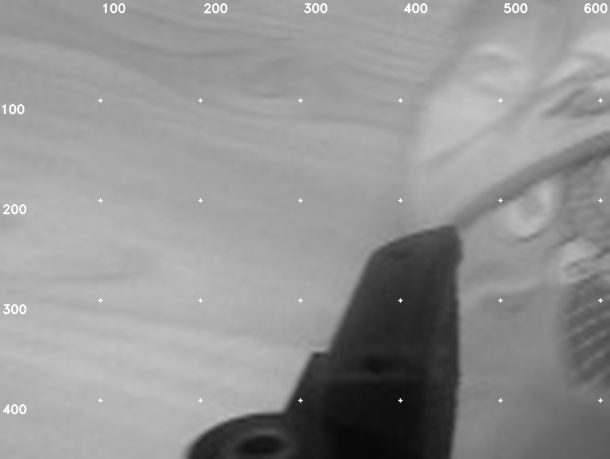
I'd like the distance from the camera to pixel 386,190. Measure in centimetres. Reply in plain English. Depth: 20 centimetres.
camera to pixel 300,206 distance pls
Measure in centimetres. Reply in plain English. About 20 centimetres from the camera.
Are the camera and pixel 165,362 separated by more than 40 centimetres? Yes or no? no
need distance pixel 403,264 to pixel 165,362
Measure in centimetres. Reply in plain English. My estimate is 10 centimetres.
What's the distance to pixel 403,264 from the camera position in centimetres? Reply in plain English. That's 10 centimetres.
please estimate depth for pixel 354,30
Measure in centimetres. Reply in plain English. 23 centimetres or so.
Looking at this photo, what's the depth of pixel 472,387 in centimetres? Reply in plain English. 13 centimetres, roughly.
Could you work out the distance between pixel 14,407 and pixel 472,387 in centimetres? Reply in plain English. approx 10 centimetres
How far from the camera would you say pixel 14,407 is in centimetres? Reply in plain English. I'd estimate 19 centimetres.
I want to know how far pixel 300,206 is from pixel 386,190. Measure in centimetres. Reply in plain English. 2 centimetres
